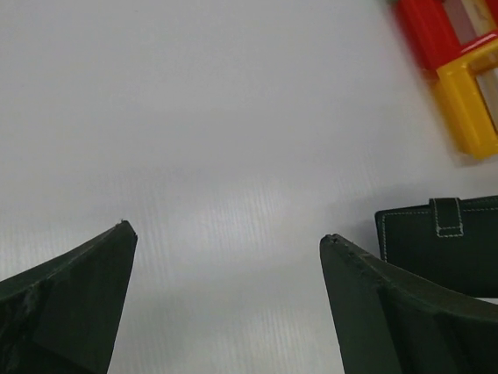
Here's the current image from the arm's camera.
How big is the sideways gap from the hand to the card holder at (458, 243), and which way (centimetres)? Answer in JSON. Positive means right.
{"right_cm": 18.0}

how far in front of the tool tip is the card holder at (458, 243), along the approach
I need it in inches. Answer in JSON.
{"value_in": 2.6}

